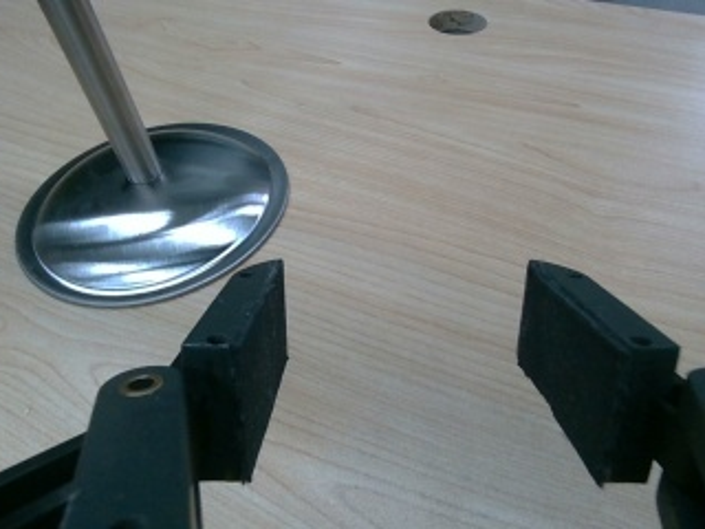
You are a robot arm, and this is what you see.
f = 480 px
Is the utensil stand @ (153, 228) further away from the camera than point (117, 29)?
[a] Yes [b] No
[b] No
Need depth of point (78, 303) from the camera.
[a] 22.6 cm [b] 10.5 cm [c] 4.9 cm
[a] 22.6 cm
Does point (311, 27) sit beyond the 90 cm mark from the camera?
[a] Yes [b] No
[b] No
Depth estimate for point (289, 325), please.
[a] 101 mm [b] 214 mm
[b] 214 mm
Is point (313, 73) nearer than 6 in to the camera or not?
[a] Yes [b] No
[b] No
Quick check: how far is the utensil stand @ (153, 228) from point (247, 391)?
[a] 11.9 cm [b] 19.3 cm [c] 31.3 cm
[b] 19.3 cm
